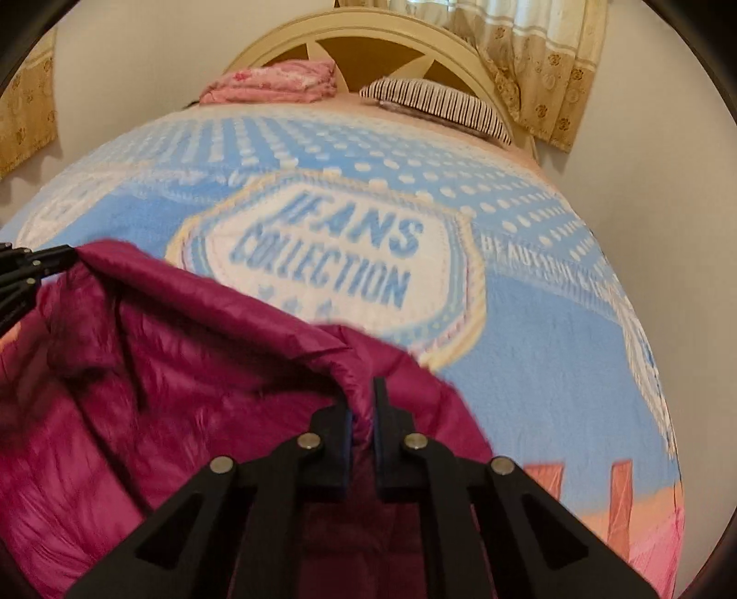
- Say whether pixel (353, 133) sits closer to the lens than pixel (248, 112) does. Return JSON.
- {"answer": true}
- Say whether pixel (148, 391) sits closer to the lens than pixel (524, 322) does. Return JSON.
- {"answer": true}
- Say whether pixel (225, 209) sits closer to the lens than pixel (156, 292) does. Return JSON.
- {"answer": false}
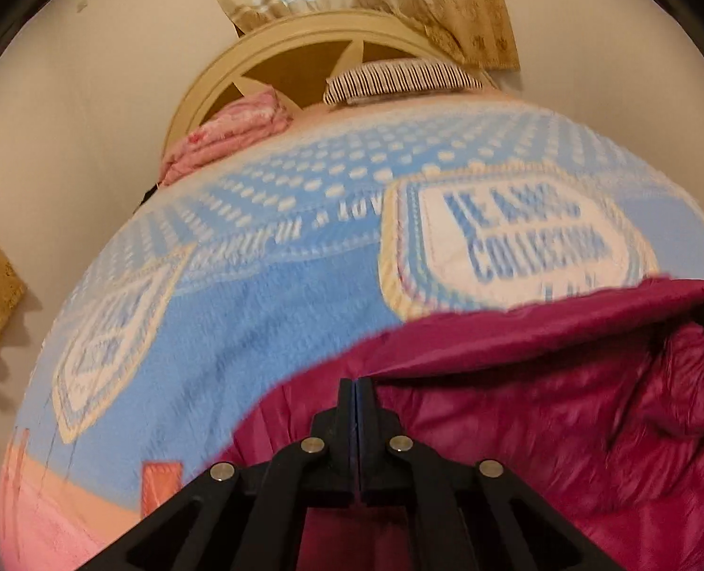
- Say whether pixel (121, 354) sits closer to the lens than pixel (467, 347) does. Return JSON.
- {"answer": false}
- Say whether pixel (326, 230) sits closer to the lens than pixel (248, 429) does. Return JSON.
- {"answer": false}
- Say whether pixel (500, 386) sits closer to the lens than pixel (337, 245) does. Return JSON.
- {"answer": true}
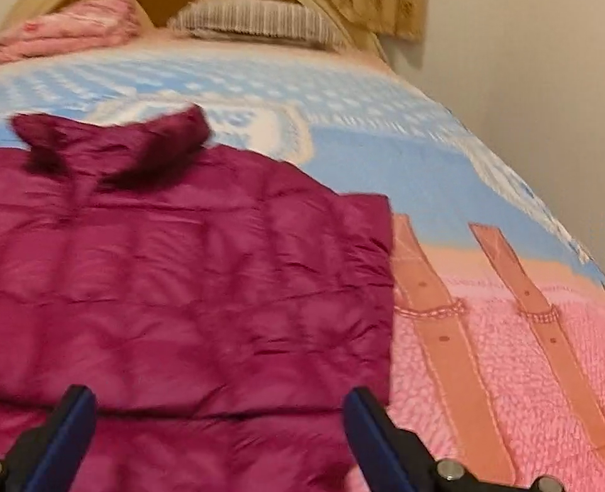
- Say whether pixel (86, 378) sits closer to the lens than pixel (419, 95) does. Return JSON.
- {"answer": true}
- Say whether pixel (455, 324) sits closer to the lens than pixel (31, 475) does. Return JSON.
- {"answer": false}
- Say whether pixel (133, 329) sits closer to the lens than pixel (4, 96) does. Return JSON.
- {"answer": true}
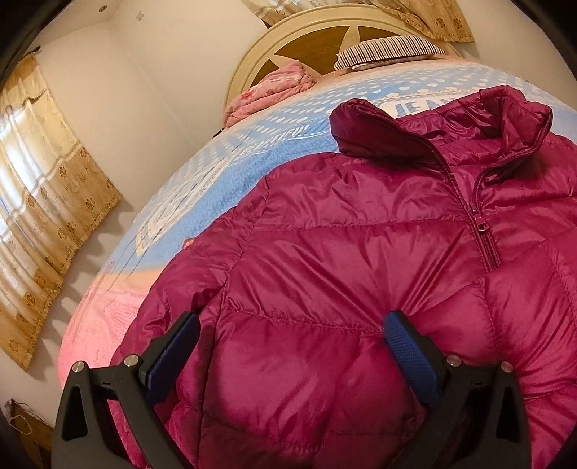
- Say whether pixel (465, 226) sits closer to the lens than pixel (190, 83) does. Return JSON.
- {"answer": true}
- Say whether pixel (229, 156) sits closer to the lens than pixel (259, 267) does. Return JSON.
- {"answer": false}
